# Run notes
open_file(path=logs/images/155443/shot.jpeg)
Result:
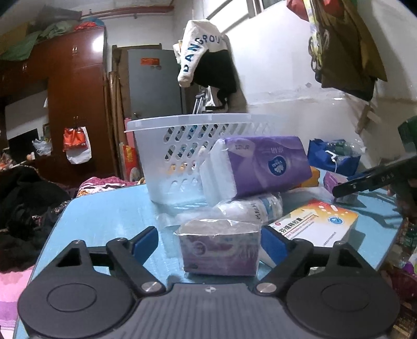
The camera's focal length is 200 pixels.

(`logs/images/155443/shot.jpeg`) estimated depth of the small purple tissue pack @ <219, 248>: 14cm
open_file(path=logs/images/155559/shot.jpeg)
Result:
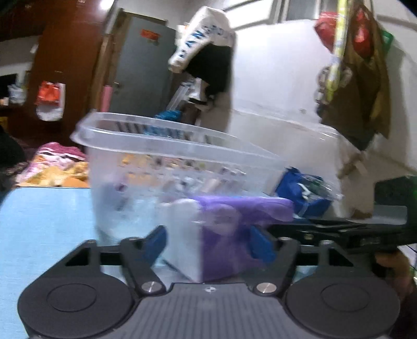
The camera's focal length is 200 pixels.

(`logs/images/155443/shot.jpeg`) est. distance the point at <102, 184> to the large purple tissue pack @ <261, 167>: 120cm
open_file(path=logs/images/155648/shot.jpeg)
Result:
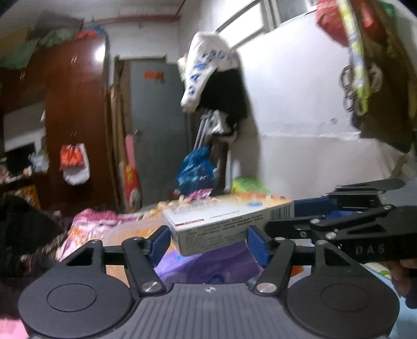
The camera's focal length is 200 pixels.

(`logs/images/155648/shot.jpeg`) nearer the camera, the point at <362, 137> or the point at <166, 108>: the point at <362, 137>
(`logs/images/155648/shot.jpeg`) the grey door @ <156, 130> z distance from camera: 246cm
